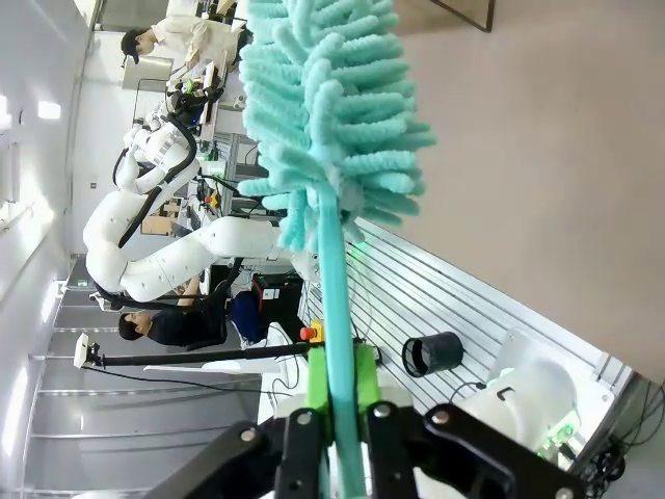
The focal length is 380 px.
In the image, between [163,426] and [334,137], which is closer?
[334,137]

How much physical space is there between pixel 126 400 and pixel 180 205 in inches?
91.53

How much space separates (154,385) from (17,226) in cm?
240.8

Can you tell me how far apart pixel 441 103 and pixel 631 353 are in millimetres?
476

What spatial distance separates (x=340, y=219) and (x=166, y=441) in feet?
13.805

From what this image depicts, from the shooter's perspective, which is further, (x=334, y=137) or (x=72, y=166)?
(x=72, y=166)

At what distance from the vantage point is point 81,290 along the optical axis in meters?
4.720

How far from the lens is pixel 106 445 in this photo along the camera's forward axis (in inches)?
118.90

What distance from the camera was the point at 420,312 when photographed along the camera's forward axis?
2.691 ft

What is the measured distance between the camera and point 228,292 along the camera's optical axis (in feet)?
9.338

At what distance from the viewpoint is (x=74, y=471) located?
8.477ft

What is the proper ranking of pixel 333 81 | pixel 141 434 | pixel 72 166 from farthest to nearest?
pixel 72 166
pixel 141 434
pixel 333 81

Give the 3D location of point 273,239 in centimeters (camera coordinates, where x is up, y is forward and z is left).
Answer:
(4.8, 104.5, 16.5)

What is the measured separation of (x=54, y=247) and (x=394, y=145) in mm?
5723

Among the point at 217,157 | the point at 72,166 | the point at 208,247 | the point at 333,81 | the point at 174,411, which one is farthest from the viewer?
the point at 72,166

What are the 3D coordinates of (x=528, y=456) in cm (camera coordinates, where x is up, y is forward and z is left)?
(-5.5, 8.2, -5.3)

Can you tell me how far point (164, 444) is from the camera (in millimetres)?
3364

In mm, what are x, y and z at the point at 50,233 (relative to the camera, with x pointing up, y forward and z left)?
(313, 4051, 3809)

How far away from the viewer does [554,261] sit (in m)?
0.411

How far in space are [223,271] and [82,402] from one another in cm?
252.0

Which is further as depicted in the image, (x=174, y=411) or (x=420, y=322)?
(x=174, y=411)

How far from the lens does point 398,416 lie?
11.0cm

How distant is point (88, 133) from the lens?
4863 mm
